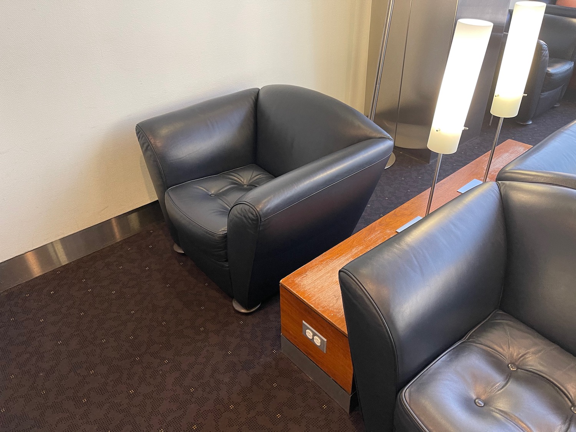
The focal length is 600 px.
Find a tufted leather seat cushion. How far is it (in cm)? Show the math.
Position in the image: (211, 214)
Opposite edges: (194, 260), (225, 171)
Size in the image = sqrt((225 - 194)^2 + (260 - 171)^2) = 94 px
Physical size: about 39.2 cm
Distance from the camera = focal length * physical size / size in the image = 600 * 39.2 / 94 = 250.2 cm
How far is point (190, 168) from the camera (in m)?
2.648
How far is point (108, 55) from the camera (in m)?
2.560
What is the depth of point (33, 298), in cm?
259.7
